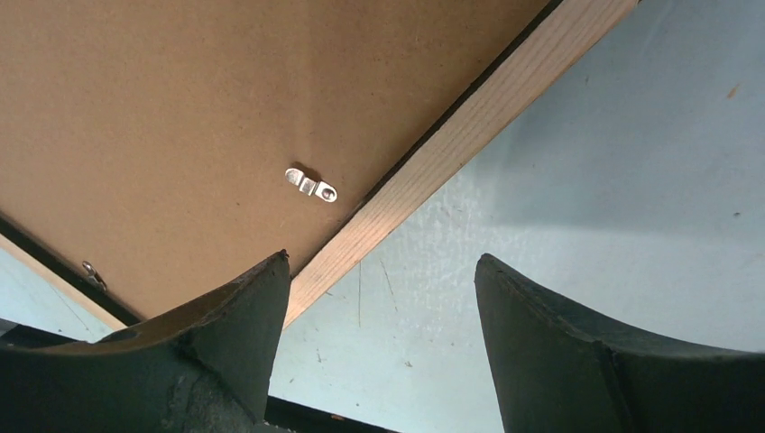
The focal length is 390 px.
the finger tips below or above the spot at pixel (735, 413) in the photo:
above
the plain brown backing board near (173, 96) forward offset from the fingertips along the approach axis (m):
0.065
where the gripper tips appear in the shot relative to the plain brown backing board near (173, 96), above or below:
below
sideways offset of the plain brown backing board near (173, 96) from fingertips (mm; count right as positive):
-90
